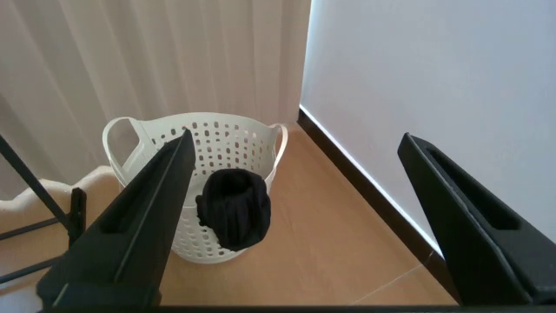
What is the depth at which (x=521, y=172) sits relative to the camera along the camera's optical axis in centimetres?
53.4

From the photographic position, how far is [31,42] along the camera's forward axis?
28.22 inches

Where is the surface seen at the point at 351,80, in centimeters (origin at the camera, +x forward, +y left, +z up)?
(90.9, -24.7, 24.8)

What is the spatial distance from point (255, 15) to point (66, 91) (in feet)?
2.182

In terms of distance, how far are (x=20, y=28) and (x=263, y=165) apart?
28.08 inches

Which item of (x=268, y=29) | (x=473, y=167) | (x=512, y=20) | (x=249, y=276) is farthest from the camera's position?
(x=268, y=29)

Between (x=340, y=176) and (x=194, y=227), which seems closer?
(x=194, y=227)

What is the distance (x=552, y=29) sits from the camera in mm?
434

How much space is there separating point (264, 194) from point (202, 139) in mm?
398

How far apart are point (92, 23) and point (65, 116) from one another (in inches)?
12.24

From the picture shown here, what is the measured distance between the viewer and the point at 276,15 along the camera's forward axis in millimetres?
1036

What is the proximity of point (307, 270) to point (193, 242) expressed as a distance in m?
0.336

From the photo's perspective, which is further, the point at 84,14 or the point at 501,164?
the point at 84,14

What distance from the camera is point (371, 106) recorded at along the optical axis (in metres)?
0.863

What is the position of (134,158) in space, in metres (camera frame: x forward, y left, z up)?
(0.819, 0.414, -0.006)

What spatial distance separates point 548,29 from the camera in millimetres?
438

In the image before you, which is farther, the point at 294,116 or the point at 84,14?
the point at 294,116

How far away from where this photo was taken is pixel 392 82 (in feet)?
2.493

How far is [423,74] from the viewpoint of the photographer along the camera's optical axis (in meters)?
0.665

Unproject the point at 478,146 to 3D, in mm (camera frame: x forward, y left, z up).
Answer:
(597, -437, 22)

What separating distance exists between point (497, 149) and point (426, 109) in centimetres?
18.1

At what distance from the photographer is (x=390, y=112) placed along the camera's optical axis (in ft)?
2.625

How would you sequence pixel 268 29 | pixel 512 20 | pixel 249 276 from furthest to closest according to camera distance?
pixel 268 29 → pixel 249 276 → pixel 512 20
